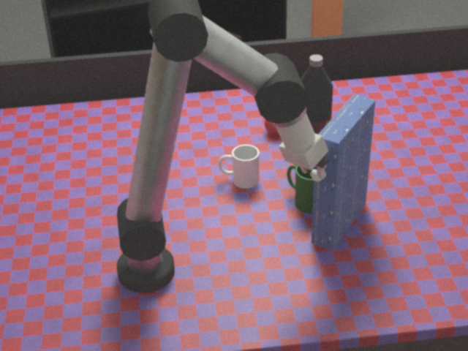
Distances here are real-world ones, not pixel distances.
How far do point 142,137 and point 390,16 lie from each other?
134.60 inches

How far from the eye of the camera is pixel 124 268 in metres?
1.834

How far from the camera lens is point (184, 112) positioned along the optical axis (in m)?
2.377

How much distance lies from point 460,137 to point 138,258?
98.1 centimetres

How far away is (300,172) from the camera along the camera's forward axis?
2023 millimetres

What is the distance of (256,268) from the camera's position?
6.151ft

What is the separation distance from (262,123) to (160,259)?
64.2cm

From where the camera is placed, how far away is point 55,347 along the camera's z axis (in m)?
1.705

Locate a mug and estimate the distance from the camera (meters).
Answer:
[243, 166], 2.059 meters

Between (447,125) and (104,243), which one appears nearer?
(104,243)

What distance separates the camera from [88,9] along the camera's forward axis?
9.916ft

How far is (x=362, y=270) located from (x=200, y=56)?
643 mm

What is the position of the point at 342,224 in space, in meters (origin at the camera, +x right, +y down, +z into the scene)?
(0.248, 0.111, 1.923)

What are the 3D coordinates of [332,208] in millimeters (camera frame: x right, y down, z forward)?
(215, 71, 1839)

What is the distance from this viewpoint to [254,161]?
205.9 cm

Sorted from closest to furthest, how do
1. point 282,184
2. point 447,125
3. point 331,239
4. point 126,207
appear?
point 126,207, point 331,239, point 282,184, point 447,125

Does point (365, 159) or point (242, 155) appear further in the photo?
point (242, 155)

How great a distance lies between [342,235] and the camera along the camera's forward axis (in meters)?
1.949
